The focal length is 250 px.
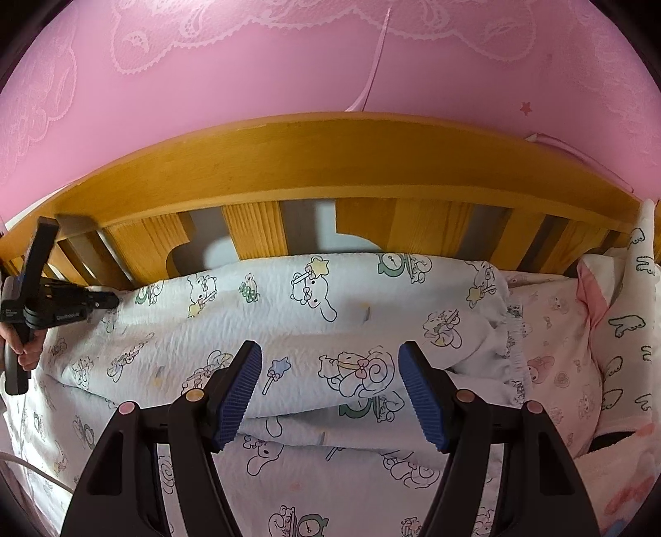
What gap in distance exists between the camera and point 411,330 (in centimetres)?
20.1

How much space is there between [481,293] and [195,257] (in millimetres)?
302

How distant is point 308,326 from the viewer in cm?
21.4

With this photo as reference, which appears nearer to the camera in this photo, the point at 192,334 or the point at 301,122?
the point at 301,122

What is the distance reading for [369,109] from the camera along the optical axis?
16.8 centimetres

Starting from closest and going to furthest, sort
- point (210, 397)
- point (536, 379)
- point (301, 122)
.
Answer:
point (210, 397), point (301, 122), point (536, 379)

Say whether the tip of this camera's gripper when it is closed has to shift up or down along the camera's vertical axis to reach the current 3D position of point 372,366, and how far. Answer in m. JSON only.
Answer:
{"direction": "down", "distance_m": 0.022}

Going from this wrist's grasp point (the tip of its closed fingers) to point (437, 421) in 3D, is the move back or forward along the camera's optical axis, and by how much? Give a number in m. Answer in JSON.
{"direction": "back", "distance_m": 0.061}

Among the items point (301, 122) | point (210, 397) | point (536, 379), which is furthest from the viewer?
point (536, 379)

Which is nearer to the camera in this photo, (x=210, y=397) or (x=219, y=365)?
(x=210, y=397)

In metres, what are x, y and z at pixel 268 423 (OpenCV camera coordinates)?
(-0.047, 0.110, 0.168)

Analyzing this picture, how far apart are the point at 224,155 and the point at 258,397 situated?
0.17m

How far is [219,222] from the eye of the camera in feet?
0.77

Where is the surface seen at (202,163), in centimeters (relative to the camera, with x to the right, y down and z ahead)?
(-9.4, -8.5, 15.6)

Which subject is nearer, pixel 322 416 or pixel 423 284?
pixel 322 416

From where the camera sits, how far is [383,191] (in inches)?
7.01

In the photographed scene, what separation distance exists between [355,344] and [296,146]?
14.8 centimetres

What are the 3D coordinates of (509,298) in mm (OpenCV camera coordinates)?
(187, 20, 219)

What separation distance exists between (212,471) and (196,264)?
0.867ft

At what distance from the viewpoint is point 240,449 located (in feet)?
0.52

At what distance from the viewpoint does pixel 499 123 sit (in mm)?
159

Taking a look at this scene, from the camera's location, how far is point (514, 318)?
0.681 feet

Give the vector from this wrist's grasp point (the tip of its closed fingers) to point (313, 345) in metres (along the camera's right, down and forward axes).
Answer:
(-0.014, 0.013, 0.059)

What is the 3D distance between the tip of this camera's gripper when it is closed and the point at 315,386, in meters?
0.05

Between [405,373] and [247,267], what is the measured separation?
17.9cm

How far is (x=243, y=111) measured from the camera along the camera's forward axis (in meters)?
0.17

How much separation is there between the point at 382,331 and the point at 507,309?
13.0cm
